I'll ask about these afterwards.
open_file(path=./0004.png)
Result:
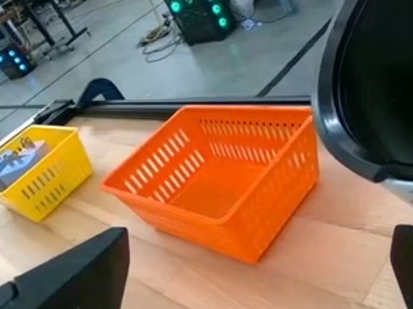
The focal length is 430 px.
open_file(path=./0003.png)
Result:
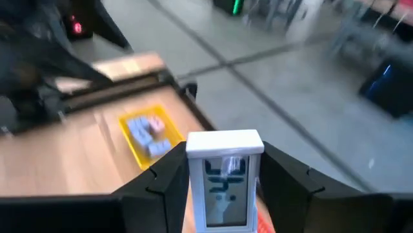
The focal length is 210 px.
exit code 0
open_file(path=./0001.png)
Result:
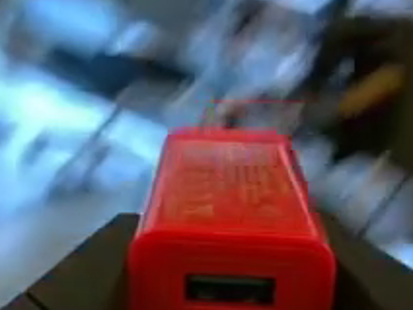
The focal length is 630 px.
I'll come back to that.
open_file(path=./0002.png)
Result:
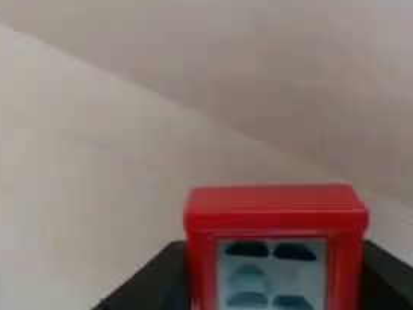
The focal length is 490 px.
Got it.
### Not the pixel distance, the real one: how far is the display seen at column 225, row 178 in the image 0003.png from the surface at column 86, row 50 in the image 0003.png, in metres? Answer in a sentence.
The display seen at column 225, row 178 in the image 0003.png and the surface at column 86, row 50 in the image 0003.png are 2.5 meters apart.

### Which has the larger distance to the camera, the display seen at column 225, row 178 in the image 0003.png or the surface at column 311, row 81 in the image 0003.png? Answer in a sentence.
Between the display seen at column 225, row 178 in the image 0003.png and the surface at column 311, row 81 in the image 0003.png, the greater distance from the camera belongs to the surface at column 311, row 81 in the image 0003.png.

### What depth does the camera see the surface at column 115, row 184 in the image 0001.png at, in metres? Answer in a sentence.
The estimated depth of the surface at column 115, row 184 in the image 0001.png from the camera is 3.2 meters.

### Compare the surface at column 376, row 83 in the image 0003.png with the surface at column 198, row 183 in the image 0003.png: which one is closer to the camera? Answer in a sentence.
For the surface at column 376, row 83 in the image 0003.png versus the surface at column 198, row 183 in the image 0003.png, closer to the camera is the surface at column 198, row 183 in the image 0003.png.

